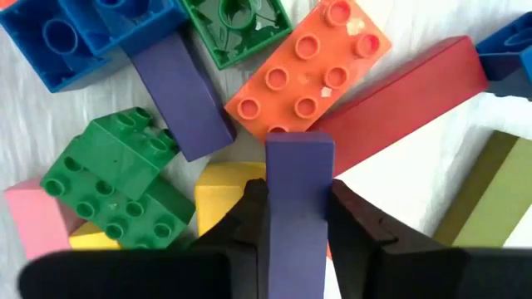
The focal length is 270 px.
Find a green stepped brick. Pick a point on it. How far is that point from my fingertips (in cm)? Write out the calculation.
Where the fingertips would meet: pixel (291, 195), depth ~ 10.9 cm
Green stepped brick: pixel (117, 169), depth ~ 10.4 cm
Ahead = object depth - fingertip depth = 10.4 - 10.9 = -0.5 cm
Right of the fingertips ~ -6.8 cm
Down from the fingertips ~ -1.1 cm
Total distance = sqrt(ahead**2 + right**2 + down**2) = sqrt((-0.5)**2 + (-6.8)**2 + (-1.1)**2) = 6.9 cm
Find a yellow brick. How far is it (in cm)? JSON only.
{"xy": [220, 190], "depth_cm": 10.7}
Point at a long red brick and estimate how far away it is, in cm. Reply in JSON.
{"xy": [399, 92], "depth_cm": 10.9}
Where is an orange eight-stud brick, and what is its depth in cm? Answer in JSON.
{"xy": [309, 71], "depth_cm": 10.3}
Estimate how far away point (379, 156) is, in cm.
13.3
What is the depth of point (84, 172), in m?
0.116
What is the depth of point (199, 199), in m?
0.108
